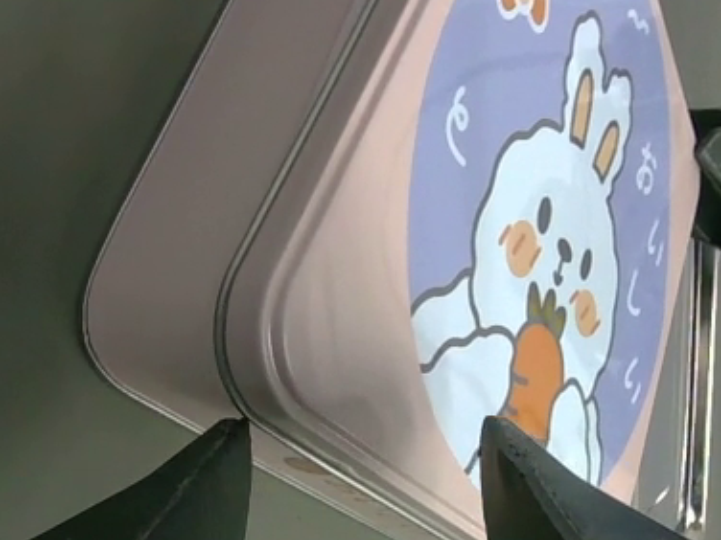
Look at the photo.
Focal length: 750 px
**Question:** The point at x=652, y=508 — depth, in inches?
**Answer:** 20.5 in

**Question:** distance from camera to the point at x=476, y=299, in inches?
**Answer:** 6.7 in

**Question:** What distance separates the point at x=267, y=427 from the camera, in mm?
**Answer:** 135 mm

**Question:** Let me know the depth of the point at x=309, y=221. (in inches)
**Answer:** 5.2 in

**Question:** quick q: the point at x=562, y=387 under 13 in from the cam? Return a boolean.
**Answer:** true

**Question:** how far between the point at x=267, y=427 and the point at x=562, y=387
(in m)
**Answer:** 0.101 m

